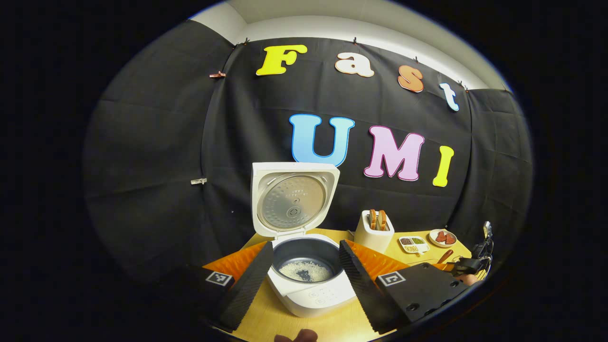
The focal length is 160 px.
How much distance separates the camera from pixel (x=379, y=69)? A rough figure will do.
That's 62 cm.

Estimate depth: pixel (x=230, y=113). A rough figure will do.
The camera is 72 cm from pixel (x=230, y=113).

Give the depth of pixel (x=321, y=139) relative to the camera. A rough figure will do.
Roughly 73 cm from the viewpoint.

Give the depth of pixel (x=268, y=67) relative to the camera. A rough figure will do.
It's 66 cm away.

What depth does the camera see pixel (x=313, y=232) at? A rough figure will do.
73 cm, roughly.

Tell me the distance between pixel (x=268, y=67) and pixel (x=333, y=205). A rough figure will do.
Best guess: 97 cm.

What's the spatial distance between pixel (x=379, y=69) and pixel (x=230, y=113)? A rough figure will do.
It's about 94 cm.

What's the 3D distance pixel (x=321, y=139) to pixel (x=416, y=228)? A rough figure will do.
I'd say 87 cm.

